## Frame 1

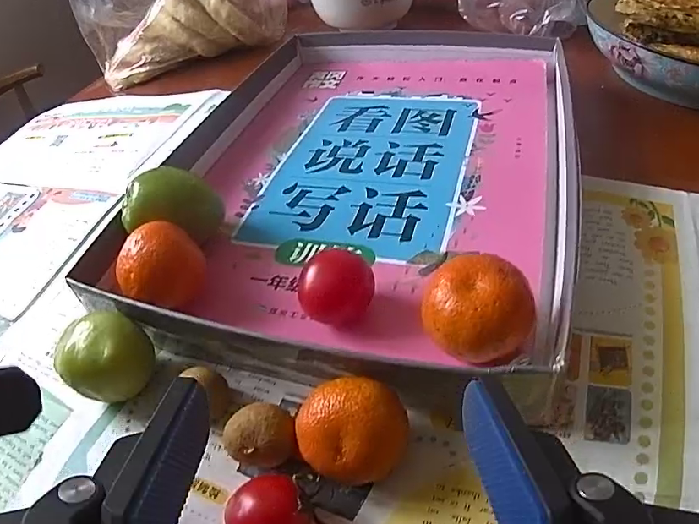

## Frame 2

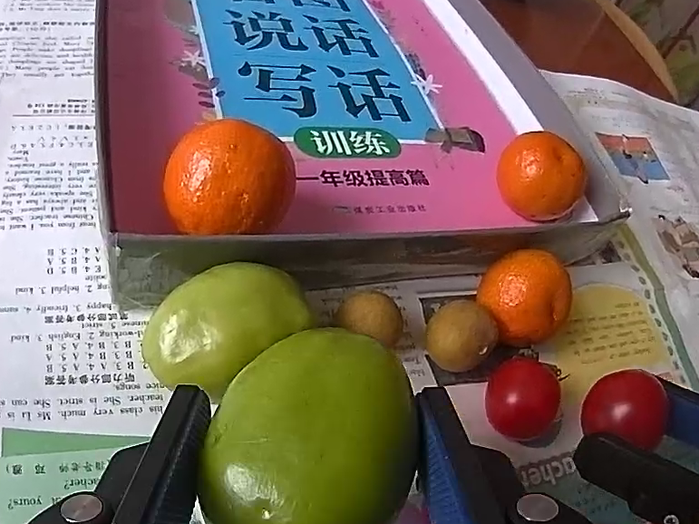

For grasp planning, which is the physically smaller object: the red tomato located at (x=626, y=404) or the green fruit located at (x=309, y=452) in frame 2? red tomato
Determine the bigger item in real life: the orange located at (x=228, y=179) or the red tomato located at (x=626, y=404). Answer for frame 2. orange
